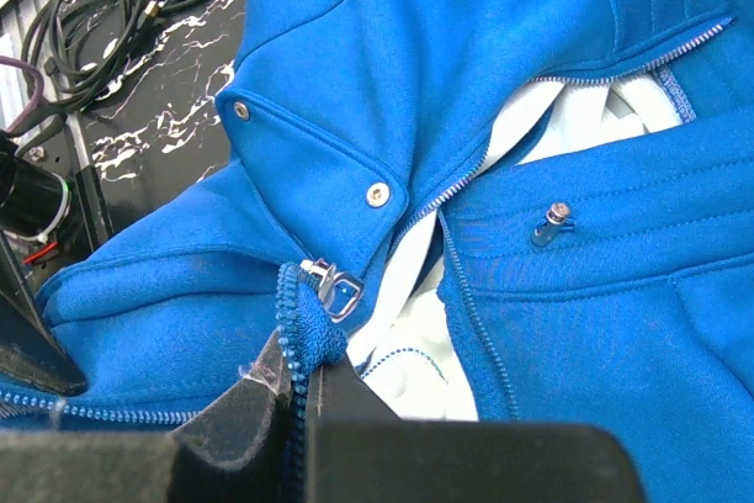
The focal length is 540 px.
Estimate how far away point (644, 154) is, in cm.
24.1
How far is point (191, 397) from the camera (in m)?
0.198
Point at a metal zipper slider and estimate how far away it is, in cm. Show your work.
Pixel: (340, 289)
Endpoints: (323, 260), (352, 311)
Apparent size = √((352 - 323)² + (311 - 260)²) = 59 px
Real size ≈ 3.1 cm
Depth = focal length · real size / apparent size = 540 · 3.1 / 59 = 28.4 cm
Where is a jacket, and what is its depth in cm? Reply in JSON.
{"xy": [659, 329], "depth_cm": 22.5}
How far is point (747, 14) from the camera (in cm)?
27.2
